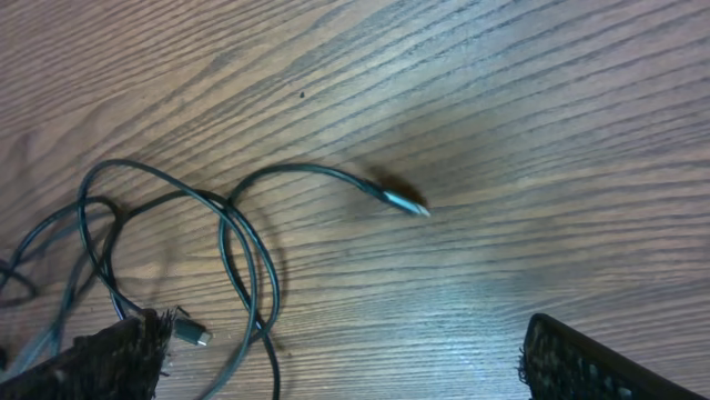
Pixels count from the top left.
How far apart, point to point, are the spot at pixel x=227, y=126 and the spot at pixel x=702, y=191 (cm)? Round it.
26 centimeters
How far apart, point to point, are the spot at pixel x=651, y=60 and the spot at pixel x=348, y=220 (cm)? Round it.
18 centimeters
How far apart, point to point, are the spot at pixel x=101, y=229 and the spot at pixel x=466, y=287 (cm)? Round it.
27 centimeters
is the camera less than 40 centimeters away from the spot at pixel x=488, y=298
yes
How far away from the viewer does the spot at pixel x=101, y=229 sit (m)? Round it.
0.27 meters
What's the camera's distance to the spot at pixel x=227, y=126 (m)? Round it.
0.23 meters
